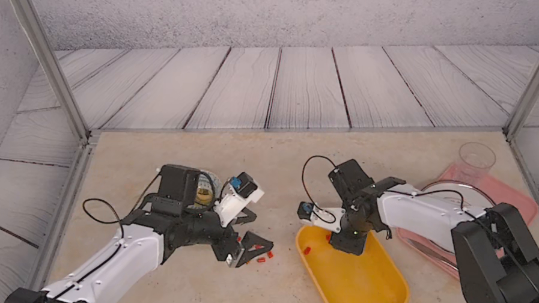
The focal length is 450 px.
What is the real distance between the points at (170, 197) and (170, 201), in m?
0.006
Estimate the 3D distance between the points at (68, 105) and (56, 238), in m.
0.349
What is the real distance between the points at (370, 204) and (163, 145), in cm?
66.7
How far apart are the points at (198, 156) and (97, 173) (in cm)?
26.1
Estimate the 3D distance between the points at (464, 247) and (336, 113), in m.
0.730
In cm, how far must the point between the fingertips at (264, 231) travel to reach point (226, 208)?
11.1
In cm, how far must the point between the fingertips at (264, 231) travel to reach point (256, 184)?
12.1
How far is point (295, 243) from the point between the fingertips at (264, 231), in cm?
12.4
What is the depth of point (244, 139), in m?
1.223
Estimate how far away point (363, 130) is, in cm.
126.8
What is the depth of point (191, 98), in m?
1.194
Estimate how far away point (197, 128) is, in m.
1.272
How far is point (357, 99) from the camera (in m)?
1.199
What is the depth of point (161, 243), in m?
0.628
